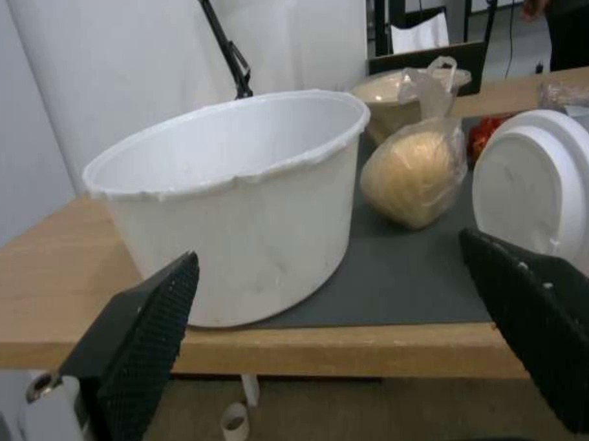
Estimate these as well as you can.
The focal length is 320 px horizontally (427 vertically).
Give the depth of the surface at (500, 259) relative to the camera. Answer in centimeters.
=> 9.4 centimeters.
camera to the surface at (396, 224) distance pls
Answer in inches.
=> 11.9 inches.
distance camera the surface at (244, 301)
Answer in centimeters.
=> 22.6 centimeters.
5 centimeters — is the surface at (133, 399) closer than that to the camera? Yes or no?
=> No.
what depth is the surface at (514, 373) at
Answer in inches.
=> 7.4 inches.
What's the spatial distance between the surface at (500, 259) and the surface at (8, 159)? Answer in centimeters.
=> 104.5 centimeters.
